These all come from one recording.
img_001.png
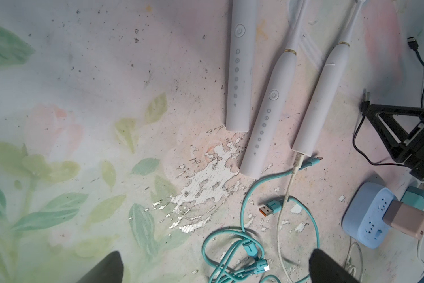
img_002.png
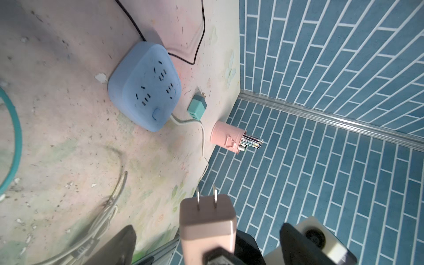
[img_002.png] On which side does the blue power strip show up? left
